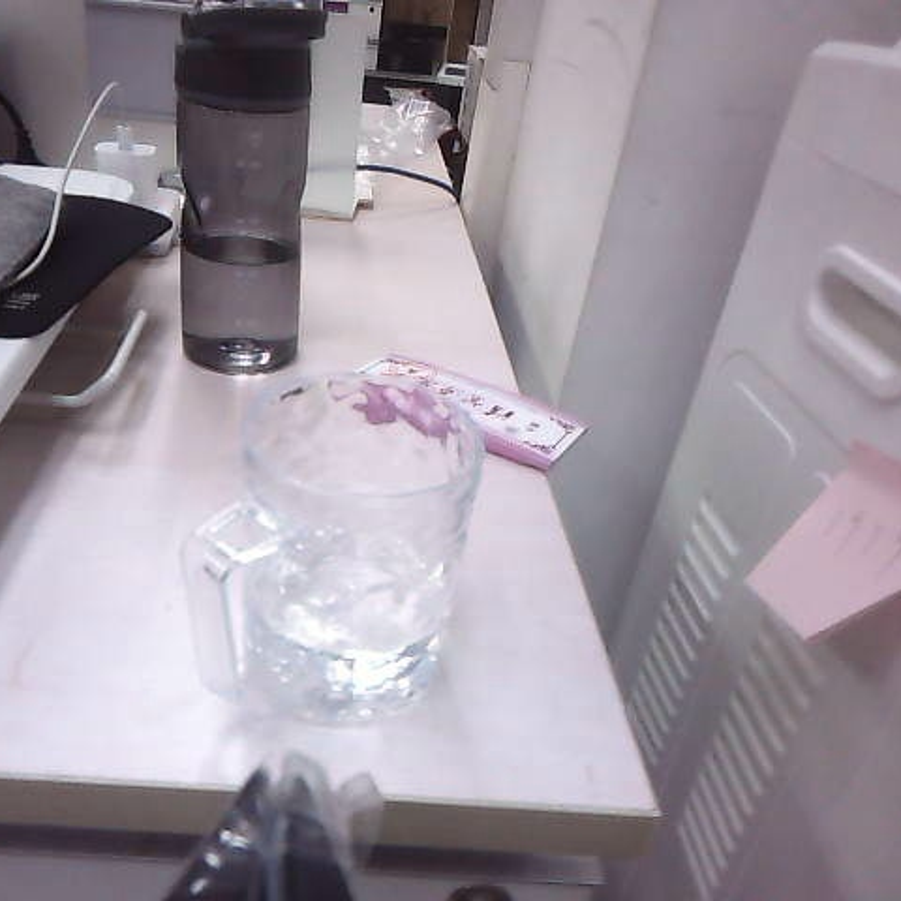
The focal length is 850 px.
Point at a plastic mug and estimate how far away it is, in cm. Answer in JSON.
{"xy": [342, 547], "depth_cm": 25.2}
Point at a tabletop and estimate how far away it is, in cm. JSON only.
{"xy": [76, 639], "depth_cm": 31.7}
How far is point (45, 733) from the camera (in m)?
0.282
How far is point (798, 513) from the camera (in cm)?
39.3
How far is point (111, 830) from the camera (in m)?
0.290
